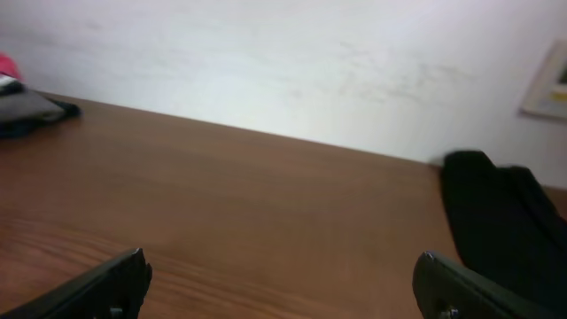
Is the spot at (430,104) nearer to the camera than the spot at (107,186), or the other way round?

Should be the spot at (107,186).

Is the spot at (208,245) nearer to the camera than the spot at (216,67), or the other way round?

Should be the spot at (208,245).

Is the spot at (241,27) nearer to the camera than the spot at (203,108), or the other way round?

Should be the spot at (241,27).

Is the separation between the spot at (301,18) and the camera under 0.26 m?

no

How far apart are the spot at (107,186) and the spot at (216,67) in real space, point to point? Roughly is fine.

Straight line: 0.32 m.

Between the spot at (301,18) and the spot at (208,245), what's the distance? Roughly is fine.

Approximately 0.43 m.

